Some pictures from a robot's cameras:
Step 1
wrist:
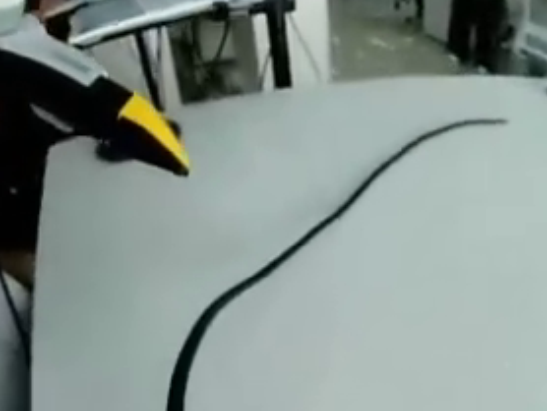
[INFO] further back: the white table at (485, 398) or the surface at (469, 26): the surface at (469, 26)
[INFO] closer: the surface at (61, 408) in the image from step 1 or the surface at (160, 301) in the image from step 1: the surface at (61, 408) in the image from step 1
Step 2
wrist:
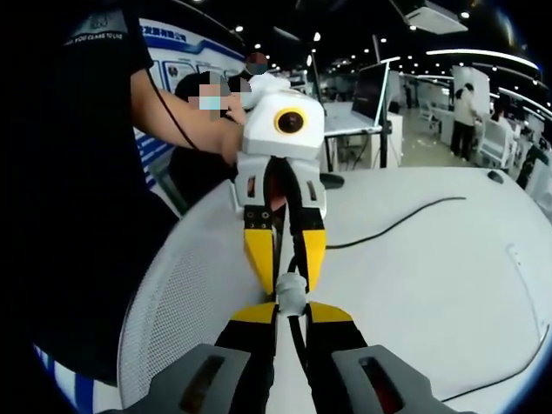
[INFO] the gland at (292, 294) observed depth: 110 mm
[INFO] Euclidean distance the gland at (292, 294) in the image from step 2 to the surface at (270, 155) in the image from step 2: 128 mm
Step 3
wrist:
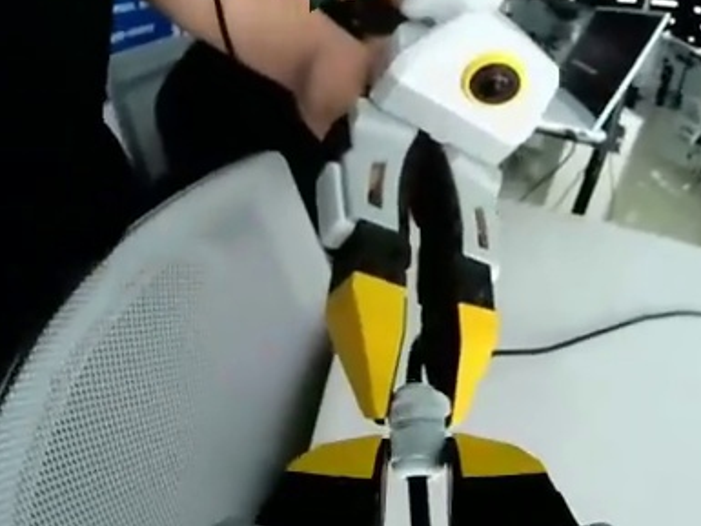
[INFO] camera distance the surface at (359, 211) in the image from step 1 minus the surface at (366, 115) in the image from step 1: -169 mm
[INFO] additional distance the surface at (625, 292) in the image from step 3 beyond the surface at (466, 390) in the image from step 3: 297 mm
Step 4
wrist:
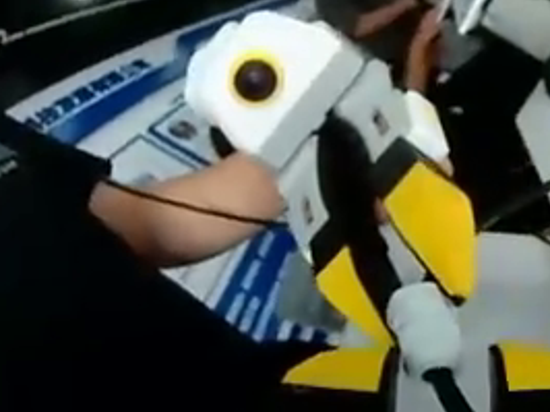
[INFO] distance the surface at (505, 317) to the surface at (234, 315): 1582 mm
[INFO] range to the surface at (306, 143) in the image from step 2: 164 mm
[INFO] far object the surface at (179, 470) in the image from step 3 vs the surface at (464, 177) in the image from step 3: the surface at (179, 470) in the image from step 3
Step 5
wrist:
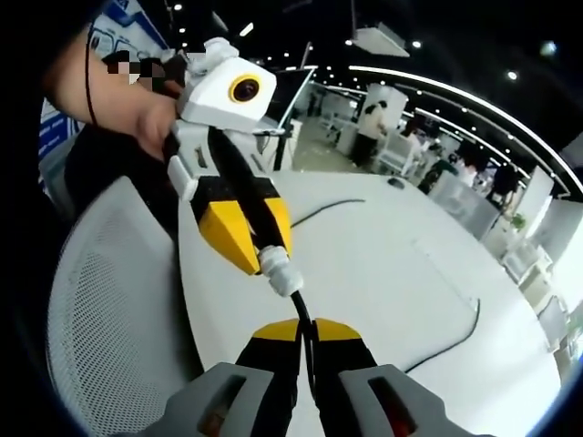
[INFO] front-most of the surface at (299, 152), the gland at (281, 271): the gland at (281, 271)
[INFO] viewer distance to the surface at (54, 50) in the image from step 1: 185 mm
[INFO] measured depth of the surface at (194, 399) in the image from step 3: 236 mm
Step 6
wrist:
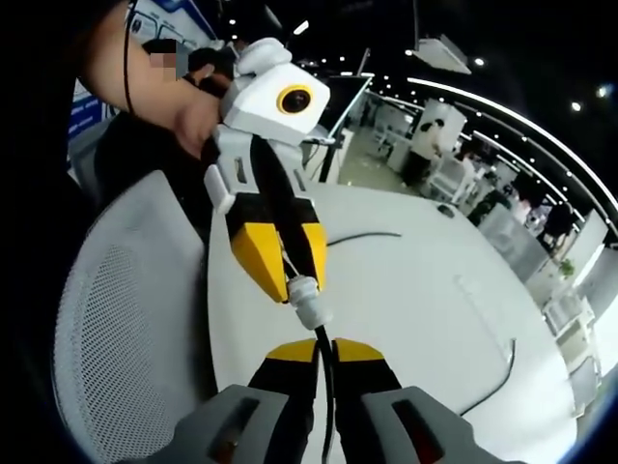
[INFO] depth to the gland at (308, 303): 112 mm
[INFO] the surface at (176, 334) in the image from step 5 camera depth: 194 mm
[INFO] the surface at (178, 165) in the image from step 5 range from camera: 108 mm
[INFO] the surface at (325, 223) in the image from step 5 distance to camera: 478 mm
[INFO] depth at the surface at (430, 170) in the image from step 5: 2227 mm
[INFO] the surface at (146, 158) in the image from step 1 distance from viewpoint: 209 mm
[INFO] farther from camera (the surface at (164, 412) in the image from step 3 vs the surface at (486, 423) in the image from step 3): the surface at (486, 423) in the image from step 3
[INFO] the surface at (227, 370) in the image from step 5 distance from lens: 49 mm
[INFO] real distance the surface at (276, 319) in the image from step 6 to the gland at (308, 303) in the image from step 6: 191 mm
